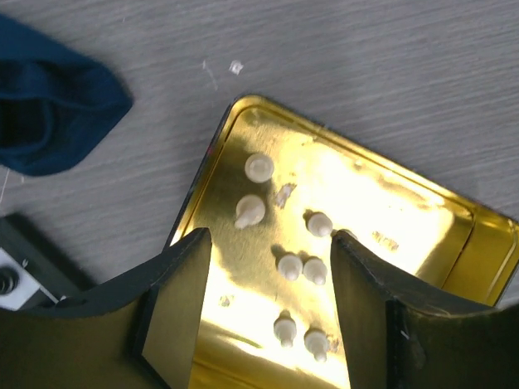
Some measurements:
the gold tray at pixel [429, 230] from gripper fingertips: 133 mm.
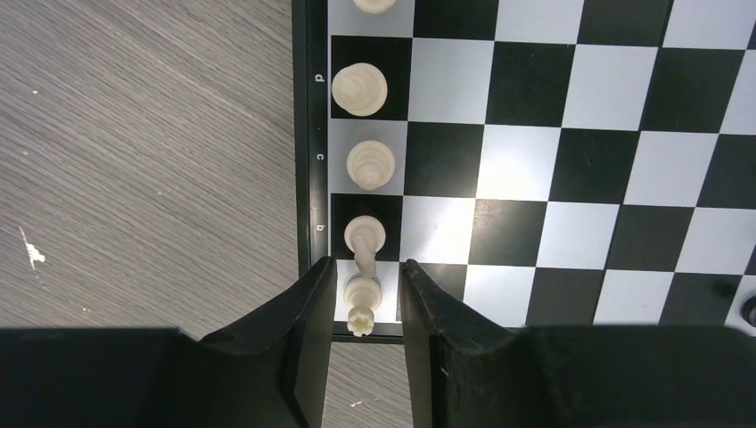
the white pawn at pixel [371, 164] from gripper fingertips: 40 mm.
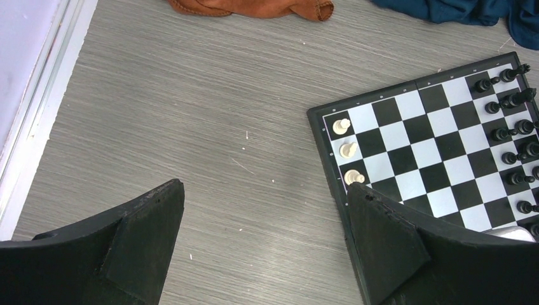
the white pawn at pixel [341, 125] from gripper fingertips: 196 mm.
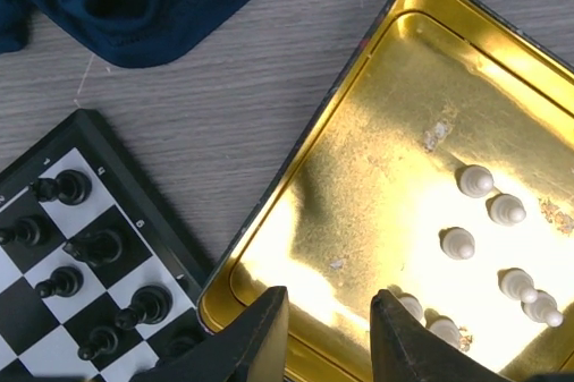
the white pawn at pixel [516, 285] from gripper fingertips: 130 mm.
